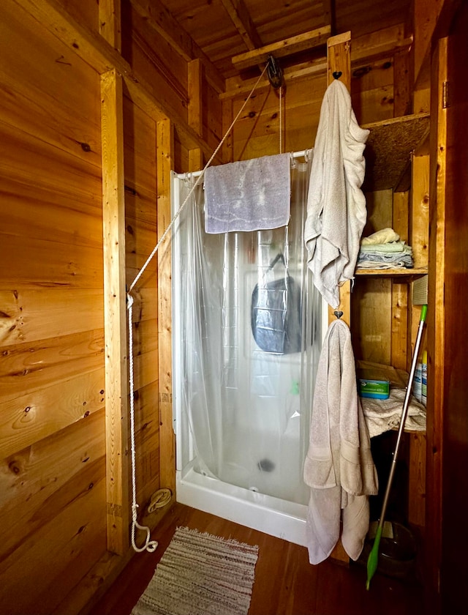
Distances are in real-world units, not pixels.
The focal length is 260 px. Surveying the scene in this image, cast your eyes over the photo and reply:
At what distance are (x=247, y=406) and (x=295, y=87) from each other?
204 centimetres

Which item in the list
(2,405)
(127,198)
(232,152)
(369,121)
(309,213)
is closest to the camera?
(2,405)

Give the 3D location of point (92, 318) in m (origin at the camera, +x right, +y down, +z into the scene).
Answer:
(-0.58, 0.04, 1.06)

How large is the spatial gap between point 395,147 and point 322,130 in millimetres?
381

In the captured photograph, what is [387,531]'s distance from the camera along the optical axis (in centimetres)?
120

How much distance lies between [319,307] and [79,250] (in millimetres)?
1015

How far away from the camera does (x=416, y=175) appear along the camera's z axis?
120 cm

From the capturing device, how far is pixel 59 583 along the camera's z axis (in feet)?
3.09

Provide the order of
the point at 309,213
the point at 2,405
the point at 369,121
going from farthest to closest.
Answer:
the point at 369,121 > the point at 309,213 > the point at 2,405

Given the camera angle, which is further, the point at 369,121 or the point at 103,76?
the point at 369,121

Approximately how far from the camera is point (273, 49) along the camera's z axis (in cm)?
138

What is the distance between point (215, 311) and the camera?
4.63 feet

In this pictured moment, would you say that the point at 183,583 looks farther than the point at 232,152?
No

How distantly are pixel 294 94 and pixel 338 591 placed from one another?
2.63 meters

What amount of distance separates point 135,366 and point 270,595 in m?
1.08

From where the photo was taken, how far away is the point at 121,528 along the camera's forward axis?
43.5 inches

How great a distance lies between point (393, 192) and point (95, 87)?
5.27 ft

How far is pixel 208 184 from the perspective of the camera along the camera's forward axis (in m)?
1.31

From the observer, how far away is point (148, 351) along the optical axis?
138 centimetres

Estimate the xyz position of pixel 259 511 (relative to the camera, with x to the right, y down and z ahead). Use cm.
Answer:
(12, 100, 128)

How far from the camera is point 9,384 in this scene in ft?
2.58

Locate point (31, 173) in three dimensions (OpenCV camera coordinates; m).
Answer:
(-0.65, -0.43, 0.84)

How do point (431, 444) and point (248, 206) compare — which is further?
point (248, 206)
